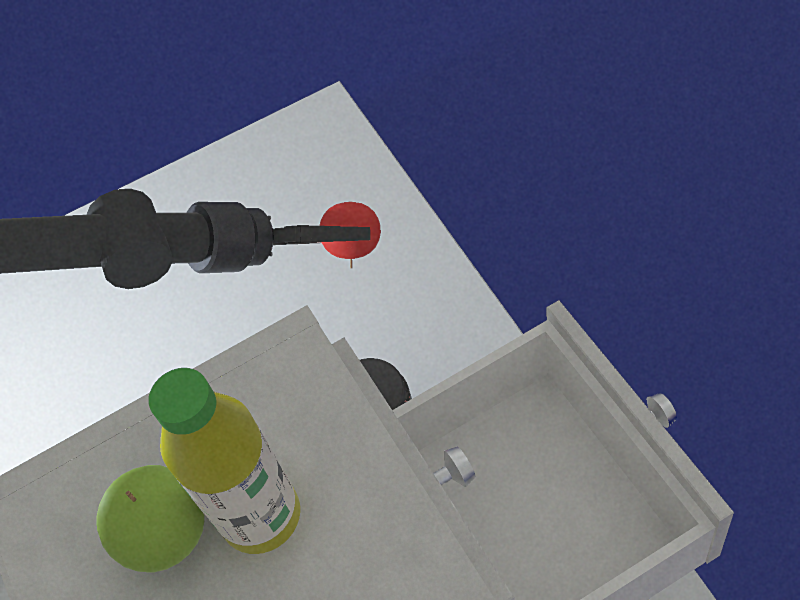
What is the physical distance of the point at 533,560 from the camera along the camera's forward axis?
32.45 inches

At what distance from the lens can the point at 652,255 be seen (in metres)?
2.492

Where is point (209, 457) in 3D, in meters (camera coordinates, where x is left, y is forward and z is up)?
(0.095, 0.531, -0.079)

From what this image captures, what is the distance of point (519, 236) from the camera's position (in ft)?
8.449

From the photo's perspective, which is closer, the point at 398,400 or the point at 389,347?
the point at 398,400

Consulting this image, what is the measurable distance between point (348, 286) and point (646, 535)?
674 mm

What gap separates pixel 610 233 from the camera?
2542mm

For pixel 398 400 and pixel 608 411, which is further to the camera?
pixel 398 400

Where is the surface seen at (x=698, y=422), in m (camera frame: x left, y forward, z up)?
(-0.631, 2.252, -0.259)

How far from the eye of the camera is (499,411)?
89.7 cm

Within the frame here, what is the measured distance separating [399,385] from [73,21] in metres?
2.492

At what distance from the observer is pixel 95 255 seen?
0.942 m

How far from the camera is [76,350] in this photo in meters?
1.419

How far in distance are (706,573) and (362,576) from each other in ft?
5.369

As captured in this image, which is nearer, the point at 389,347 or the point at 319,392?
the point at 319,392

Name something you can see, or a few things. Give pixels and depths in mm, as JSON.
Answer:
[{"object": "bottle", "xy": [224, 462], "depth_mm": 536}]

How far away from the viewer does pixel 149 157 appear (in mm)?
2890

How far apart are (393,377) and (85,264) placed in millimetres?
365
